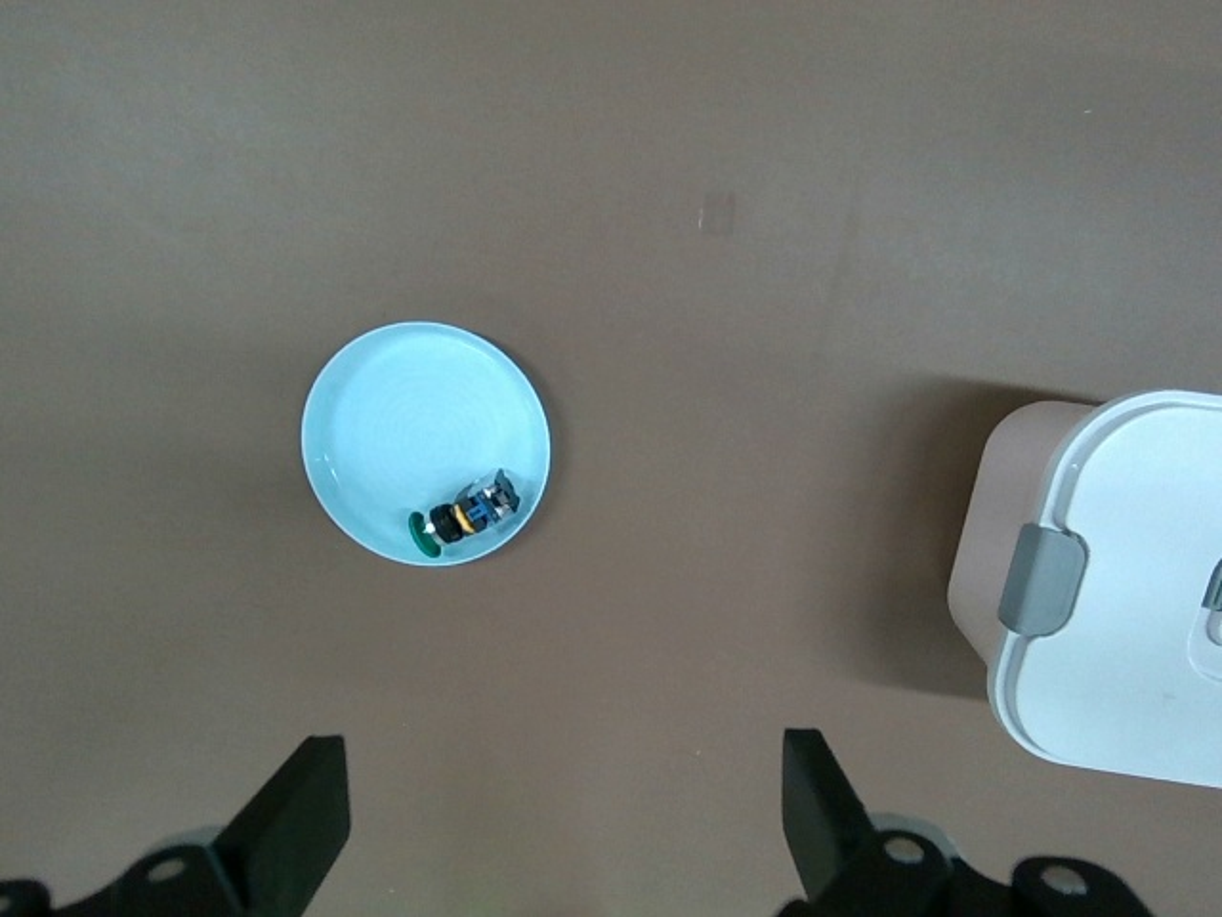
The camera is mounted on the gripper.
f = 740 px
Side to side, the width of the plate is about 0.186 meters.
The range from the camera to the plate is 0.560 meters.
From where the picture was taken, the box is about 0.417 meters away.
The picture puts the switch at a depth of 0.548 meters.
